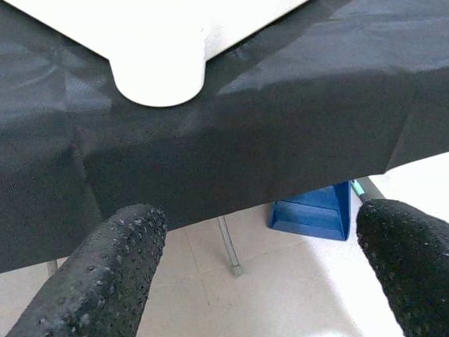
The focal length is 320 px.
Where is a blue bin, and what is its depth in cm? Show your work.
Location: (318, 213)
Endpoints: (272, 209), (350, 211)
Span in the image = √((350 − 272)² + (211 − 209)²) = 78 px
True span ≈ 22.1 cm
Depth = focal length × true span ÷ span in the image = 320 × 22.1 ÷ 78 = 90.7 cm
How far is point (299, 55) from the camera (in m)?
0.27
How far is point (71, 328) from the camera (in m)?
0.06
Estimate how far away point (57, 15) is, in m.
0.23
